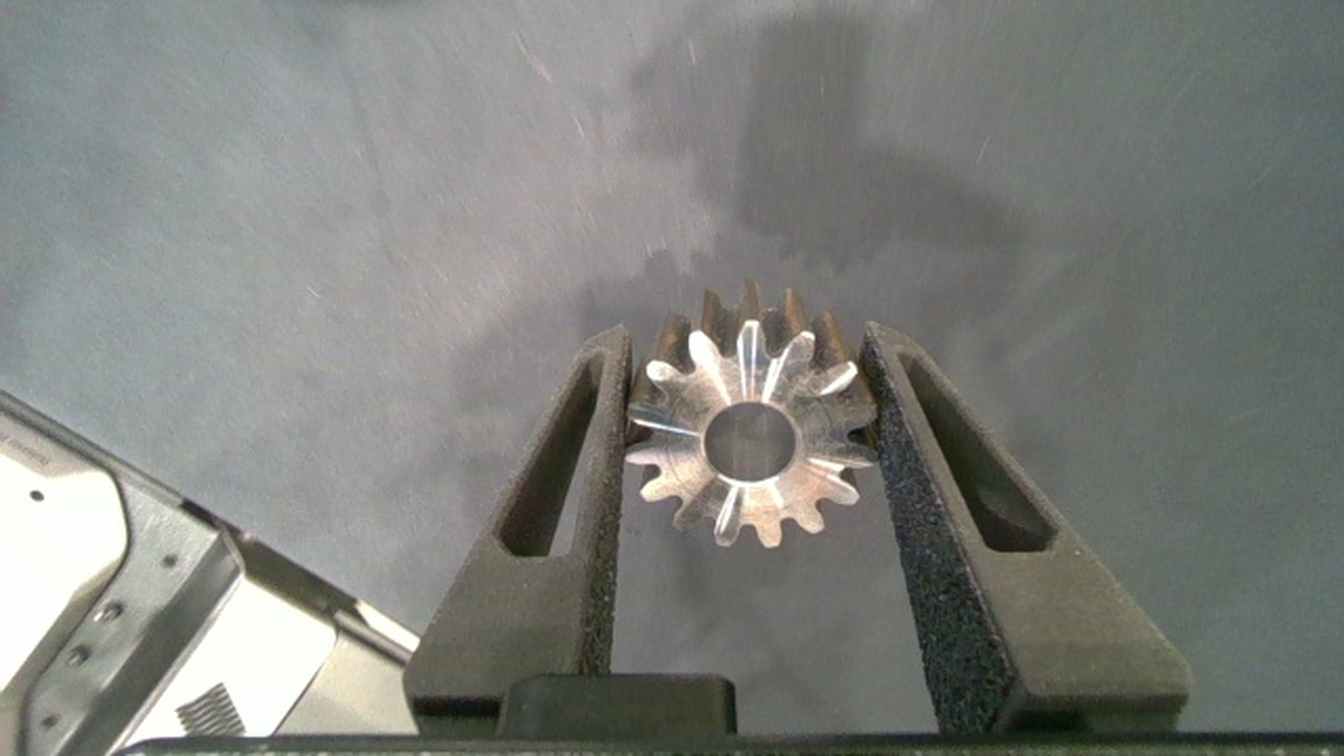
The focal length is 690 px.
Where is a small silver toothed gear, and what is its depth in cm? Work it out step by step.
Position in the image: (748, 416)
Endpoints: (746, 522), (757, 290)
Size in pixels = √((757 - 746)² + (522 - 290)²) = 232 px
Real size ≈ 3.9 cm
Distance = focal length × real size / size in pixels = 690 × 3.9 / 232 = 11.6 cm
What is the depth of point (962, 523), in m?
0.079
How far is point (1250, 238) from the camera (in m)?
0.181
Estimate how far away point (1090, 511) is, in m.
0.220
